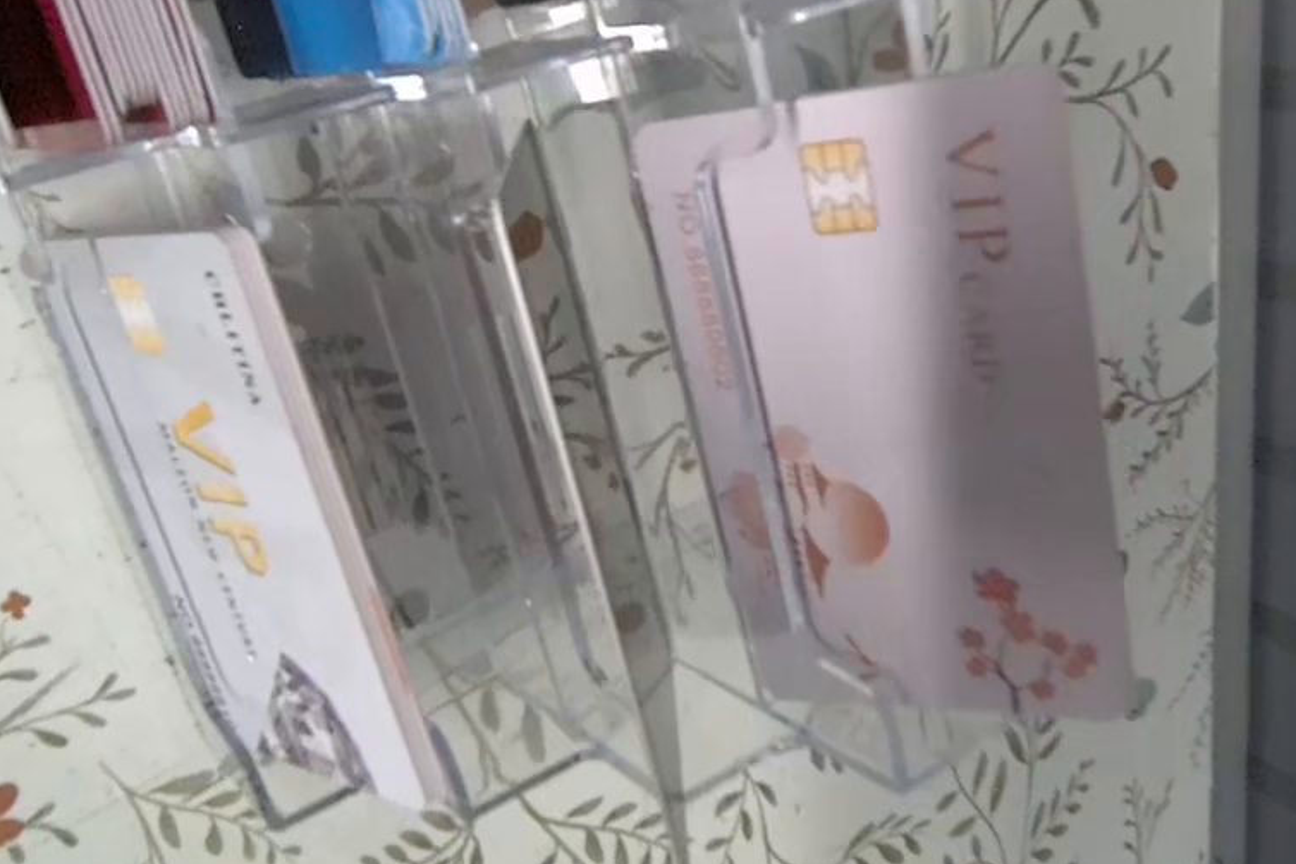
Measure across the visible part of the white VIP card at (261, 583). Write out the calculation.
Physical span ≈ 8.5 cm
Edge pixels: (143, 237), (328, 778)
Apparent span = √((328 − 143)² + (778 − 237)²) = 572 px
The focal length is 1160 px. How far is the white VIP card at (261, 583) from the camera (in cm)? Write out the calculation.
Distance = focal length × physical span / apparent span = 1160 × 8.5 / 572 = 17.2 cm
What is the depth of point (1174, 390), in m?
0.329
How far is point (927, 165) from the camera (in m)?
0.142
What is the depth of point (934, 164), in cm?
14.1
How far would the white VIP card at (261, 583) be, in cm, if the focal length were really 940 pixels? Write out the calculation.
Distance = focal length × physical span / apparent span = 940 × 8.5 / 572 = 14.0 cm
